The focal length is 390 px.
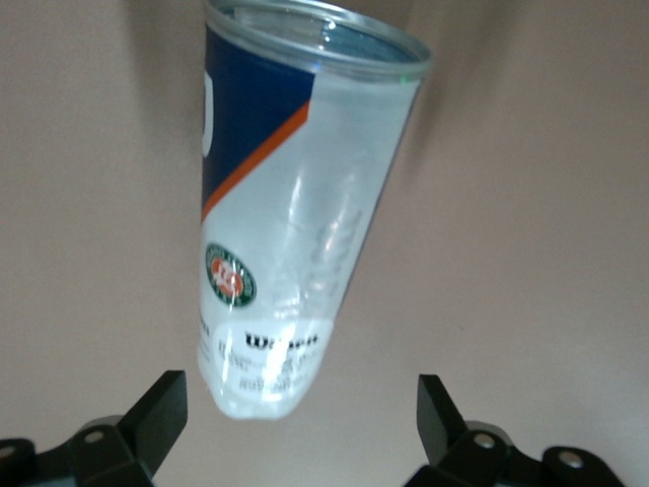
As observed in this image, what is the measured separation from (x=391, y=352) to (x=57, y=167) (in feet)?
0.841

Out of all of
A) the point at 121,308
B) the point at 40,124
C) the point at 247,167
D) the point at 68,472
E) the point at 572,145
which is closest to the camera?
the point at 68,472

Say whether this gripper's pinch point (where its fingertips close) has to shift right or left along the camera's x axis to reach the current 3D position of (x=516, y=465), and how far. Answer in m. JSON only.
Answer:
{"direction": "right", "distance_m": 0.060}

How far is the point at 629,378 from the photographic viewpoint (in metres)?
0.379

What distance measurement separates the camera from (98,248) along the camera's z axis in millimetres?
228

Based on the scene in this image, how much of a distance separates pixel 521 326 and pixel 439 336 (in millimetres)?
65

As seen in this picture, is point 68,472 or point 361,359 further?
point 361,359

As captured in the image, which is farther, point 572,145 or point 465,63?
point 572,145

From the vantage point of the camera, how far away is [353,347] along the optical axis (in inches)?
12.20

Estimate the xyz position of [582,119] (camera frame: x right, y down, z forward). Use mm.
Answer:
(130, -65, 198)

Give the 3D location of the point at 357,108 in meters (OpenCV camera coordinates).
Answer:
(0.009, -0.041, 0.115)

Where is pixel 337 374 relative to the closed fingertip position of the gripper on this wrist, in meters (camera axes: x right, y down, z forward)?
(0.018, 0.046, 0.169)

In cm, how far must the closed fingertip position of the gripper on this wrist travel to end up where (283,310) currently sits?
3.7

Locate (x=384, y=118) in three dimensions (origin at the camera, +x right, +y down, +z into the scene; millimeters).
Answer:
(18, -41, 123)

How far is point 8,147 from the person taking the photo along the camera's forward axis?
0.185 m

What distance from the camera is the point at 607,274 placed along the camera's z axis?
0.908 feet

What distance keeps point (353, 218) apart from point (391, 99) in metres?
0.044

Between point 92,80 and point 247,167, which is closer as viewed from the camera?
point 247,167

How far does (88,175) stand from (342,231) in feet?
0.458

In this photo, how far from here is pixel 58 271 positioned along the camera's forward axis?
23.7 cm

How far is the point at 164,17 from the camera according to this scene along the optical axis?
6.13 inches

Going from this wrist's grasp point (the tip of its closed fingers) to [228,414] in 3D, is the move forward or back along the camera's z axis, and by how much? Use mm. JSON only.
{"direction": "forward", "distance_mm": 59}

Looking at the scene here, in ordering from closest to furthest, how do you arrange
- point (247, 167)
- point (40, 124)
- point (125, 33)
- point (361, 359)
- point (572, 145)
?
point (247, 167)
point (125, 33)
point (40, 124)
point (572, 145)
point (361, 359)

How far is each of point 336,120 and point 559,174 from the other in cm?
16.4

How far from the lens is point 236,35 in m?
0.106

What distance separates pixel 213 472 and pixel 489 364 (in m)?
0.329

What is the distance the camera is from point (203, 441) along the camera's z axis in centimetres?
39.5
